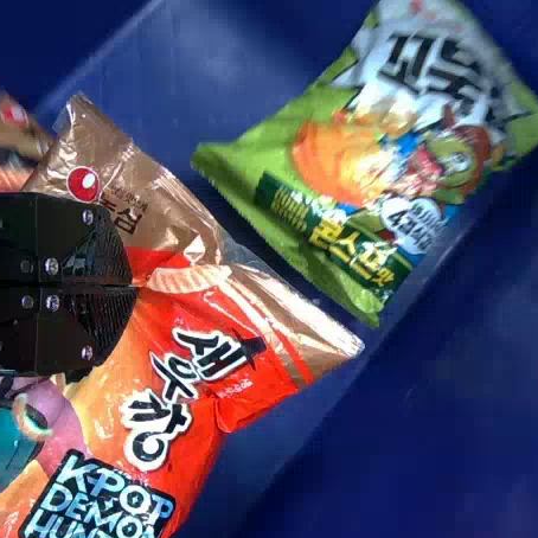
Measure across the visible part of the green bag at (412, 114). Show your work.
Real size ~ 21.4 cm
Edges: (274, 248), (489, 41)
Size in pixels = sqrt((489 - 274)**2 + (248 - 41)**2) = 298 px
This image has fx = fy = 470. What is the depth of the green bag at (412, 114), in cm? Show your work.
Distance from the camera = focal length * real size / size in pixels = 470 * 21.4 / 298 = 33.8 cm
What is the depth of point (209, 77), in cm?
36.0
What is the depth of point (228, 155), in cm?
31.2
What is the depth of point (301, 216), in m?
0.319
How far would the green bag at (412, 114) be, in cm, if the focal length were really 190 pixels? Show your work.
Distance from the camera = focal length * real size / size in pixels = 190 * 21.4 / 298 = 13.6 cm
